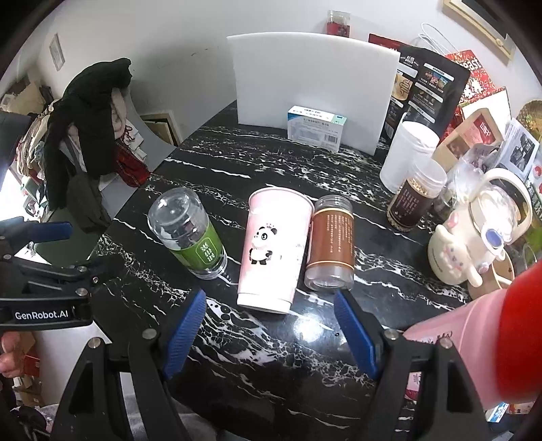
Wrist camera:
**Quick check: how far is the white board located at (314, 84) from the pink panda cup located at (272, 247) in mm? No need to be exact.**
351

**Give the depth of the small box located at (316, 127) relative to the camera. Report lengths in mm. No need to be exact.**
384

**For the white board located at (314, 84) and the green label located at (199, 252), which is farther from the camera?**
white board

